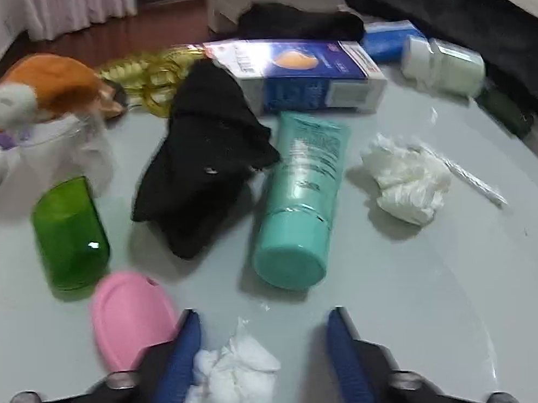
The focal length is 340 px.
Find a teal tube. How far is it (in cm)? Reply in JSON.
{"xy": [302, 206], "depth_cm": 12.9}
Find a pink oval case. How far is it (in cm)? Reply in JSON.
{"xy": [131, 323], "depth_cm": 11.6}
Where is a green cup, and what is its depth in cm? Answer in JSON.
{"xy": [71, 241], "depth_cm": 12.1}
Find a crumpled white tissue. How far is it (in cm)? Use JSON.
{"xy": [229, 394], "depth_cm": 9.3}
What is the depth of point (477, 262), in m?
0.146
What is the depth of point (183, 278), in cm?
13.4
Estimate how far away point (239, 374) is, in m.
0.098
